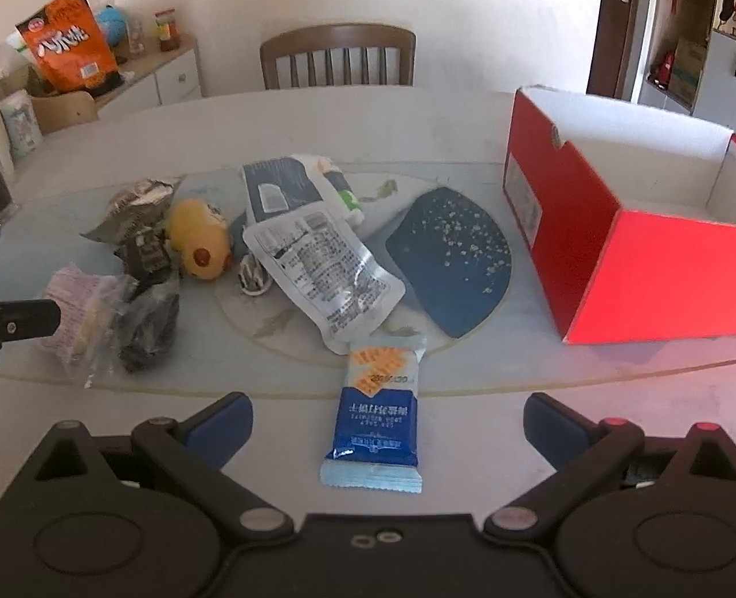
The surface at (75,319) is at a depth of 9.7 in.
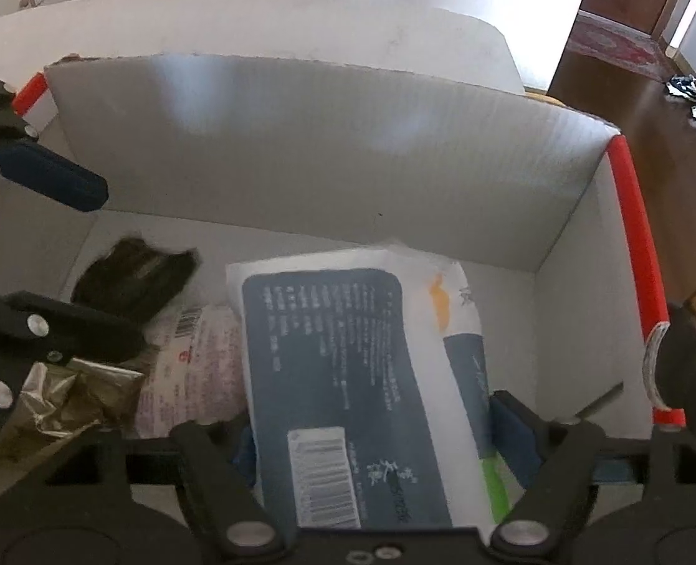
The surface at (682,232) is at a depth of 50.5 in.
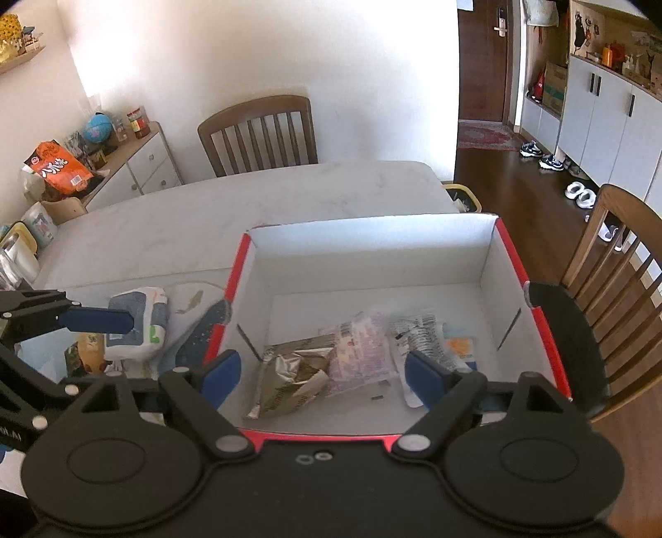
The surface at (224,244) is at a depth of 19.4 in.
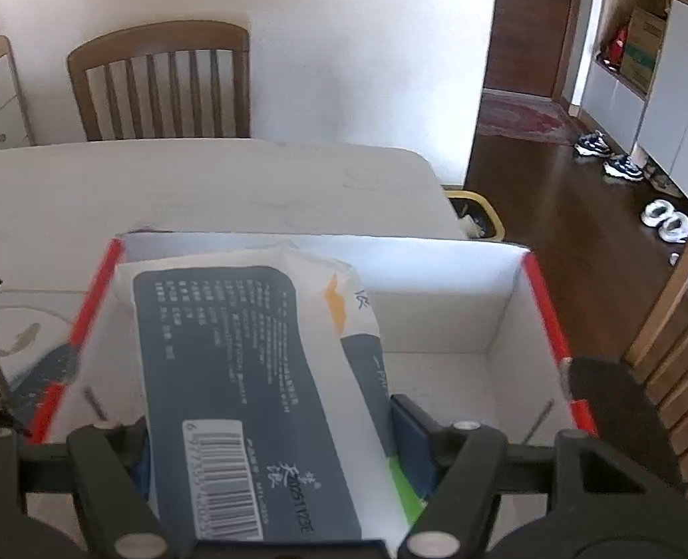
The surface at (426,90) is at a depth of 48.2 in.
